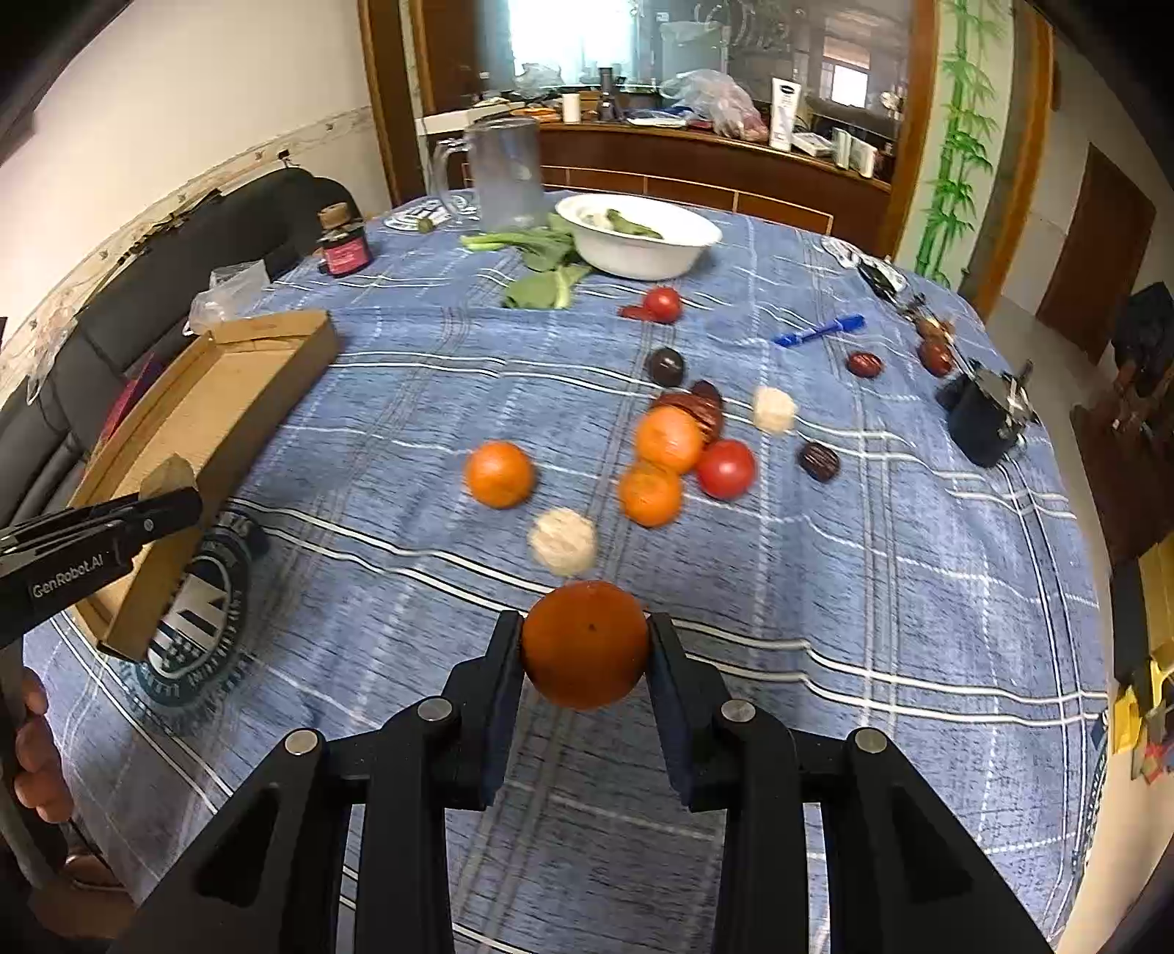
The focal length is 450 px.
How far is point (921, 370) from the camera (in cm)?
30.3
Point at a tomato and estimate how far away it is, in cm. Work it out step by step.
Pixel: (726, 467)
Opposite edges: (702, 453), (751, 486)
Size in pixels = sqrt((751 - 702)**2 + (486 - 453)**2) = 59 px
Physical size ~ 3.0 cm
Distance = focal length * physical size / size in pixels = 450 * 3.0 / 59 = 22.9 cm
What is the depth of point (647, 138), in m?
0.695
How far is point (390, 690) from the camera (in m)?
0.172
